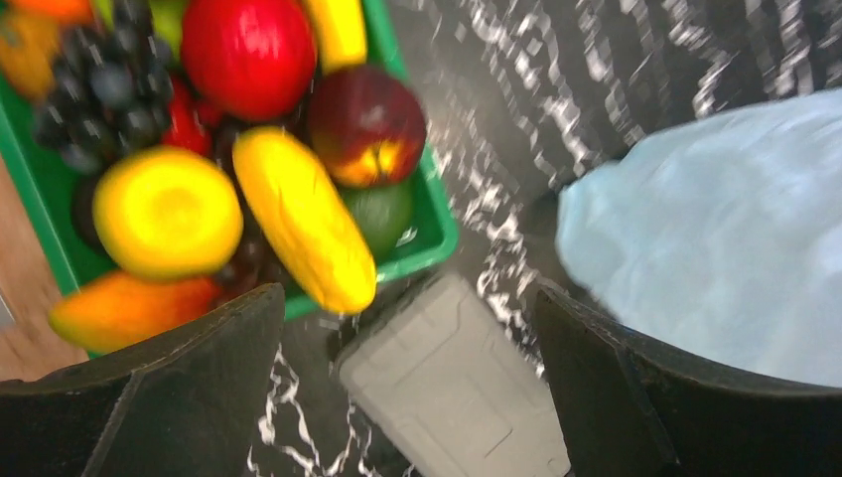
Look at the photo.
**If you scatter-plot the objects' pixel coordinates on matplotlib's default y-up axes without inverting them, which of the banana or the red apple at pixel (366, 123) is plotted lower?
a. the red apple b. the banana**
b.

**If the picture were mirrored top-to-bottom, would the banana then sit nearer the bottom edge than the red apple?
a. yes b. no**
a.

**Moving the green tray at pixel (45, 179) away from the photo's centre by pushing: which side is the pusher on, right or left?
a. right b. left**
a.

